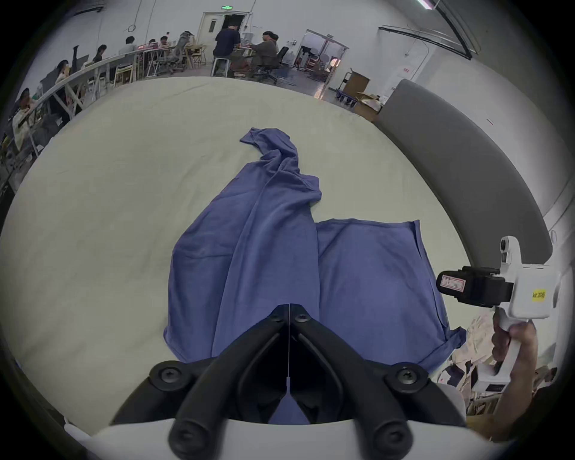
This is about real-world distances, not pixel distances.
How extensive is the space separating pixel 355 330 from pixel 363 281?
8.1cm

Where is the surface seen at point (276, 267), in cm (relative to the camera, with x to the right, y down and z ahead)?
(-1.5, 4.7, 21.6)

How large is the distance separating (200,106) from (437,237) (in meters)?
0.93

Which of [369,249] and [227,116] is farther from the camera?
[227,116]

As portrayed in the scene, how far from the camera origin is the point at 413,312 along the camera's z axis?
254 millimetres

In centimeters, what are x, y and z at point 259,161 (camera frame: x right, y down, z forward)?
(-5.7, -13.8, 32.2)

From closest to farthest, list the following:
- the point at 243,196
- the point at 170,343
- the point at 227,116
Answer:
1. the point at 170,343
2. the point at 243,196
3. the point at 227,116

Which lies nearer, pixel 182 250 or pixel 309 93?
pixel 182 250

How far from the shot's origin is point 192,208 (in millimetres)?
230

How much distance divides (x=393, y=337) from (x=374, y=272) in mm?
124

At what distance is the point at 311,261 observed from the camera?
23.7 cm

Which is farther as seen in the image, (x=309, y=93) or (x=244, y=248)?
(x=309, y=93)

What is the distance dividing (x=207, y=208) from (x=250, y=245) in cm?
9.2

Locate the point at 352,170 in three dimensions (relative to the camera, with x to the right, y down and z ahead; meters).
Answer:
(0.185, -0.172, 0.448)

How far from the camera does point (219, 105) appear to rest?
0.45 metres

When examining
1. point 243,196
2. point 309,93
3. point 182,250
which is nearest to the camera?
point 182,250

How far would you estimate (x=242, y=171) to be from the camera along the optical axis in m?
0.30

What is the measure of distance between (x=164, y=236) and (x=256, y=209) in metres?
0.14

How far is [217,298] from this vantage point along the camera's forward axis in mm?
174

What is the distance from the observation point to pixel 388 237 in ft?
1.11

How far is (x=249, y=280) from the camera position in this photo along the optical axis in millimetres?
194

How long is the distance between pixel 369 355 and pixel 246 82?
1.23 metres

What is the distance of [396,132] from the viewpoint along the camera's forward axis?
0.93 meters
